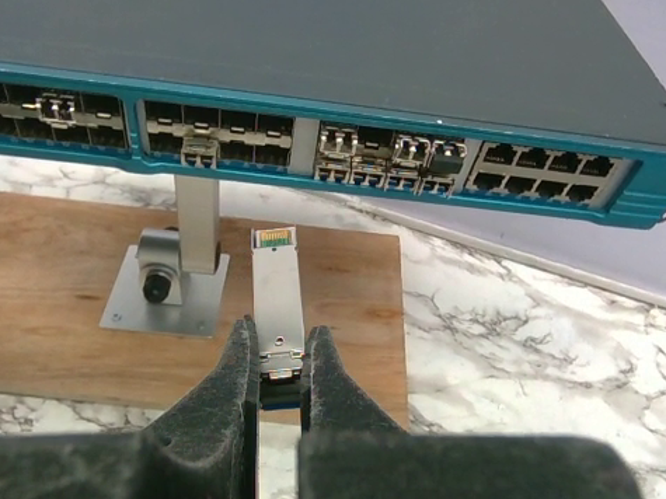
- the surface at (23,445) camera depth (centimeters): 3.3
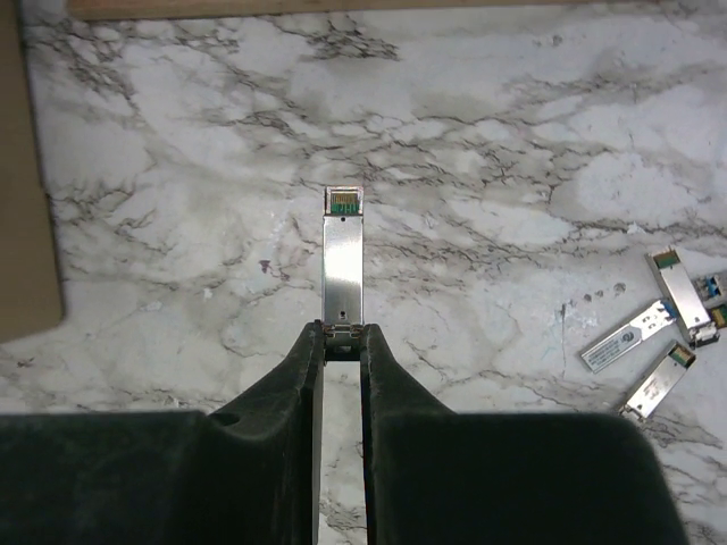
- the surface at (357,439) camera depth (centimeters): 28.1
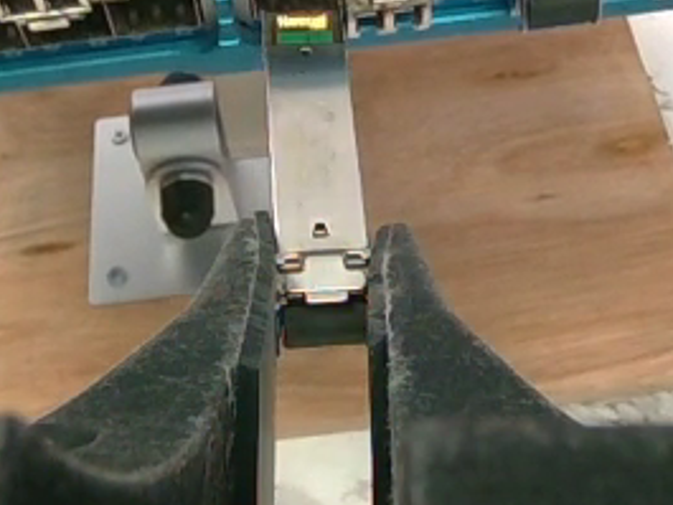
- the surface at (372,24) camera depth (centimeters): 16.4
